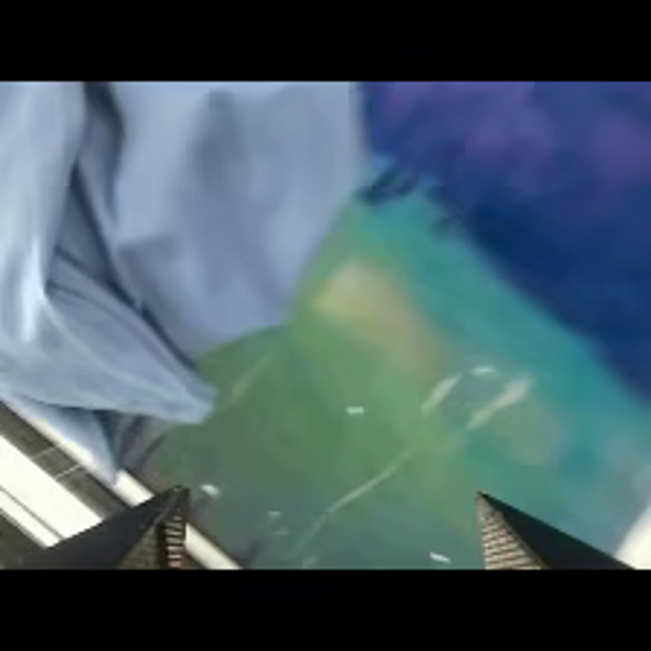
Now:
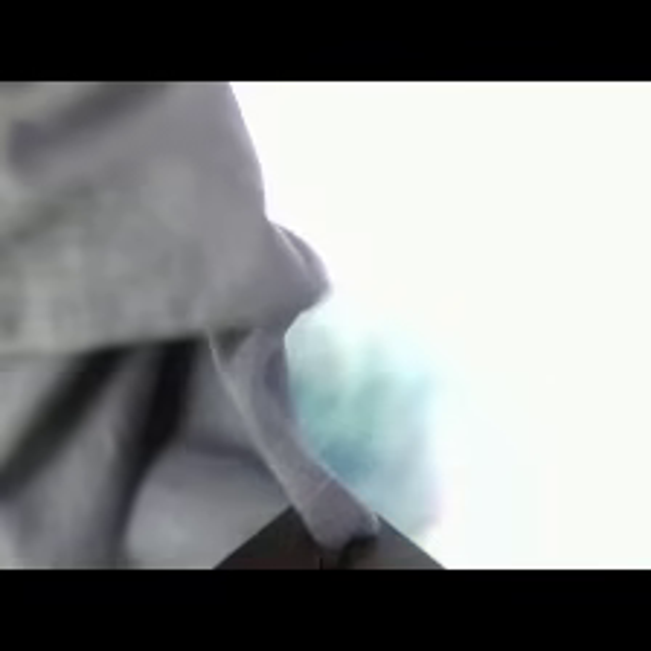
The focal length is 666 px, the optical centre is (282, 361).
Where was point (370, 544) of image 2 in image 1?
on the gripper
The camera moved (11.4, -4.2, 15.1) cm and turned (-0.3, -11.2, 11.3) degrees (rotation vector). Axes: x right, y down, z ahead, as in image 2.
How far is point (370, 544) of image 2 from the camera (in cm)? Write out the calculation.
In image 1: it moves with the camera, so can't triangulate
Estimated depth ~ 12.4 cm
